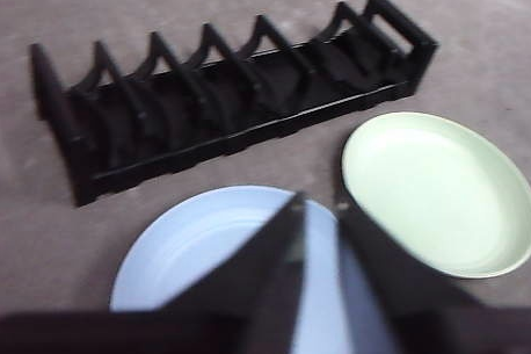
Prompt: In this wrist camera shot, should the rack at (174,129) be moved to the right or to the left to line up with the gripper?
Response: right

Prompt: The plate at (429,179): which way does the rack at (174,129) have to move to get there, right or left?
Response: right

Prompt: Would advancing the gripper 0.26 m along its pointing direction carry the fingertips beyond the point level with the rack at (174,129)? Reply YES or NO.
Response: NO

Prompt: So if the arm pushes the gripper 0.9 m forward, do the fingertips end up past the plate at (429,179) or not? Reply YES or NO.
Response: YES

